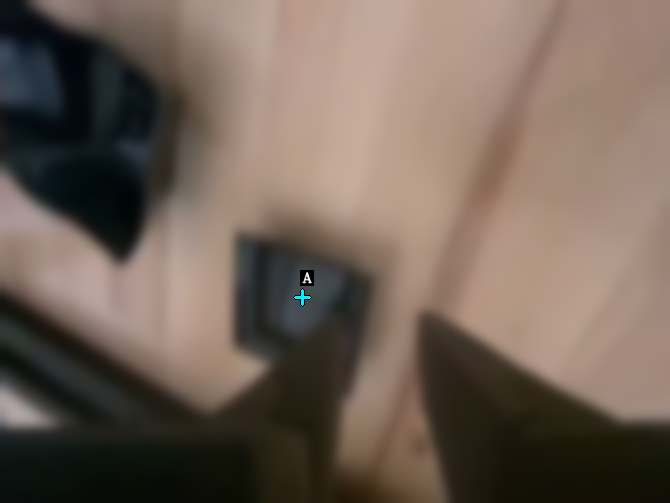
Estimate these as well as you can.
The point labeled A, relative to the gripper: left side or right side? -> My answer: left.
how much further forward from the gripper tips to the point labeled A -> About 0.081 metres along the axis.
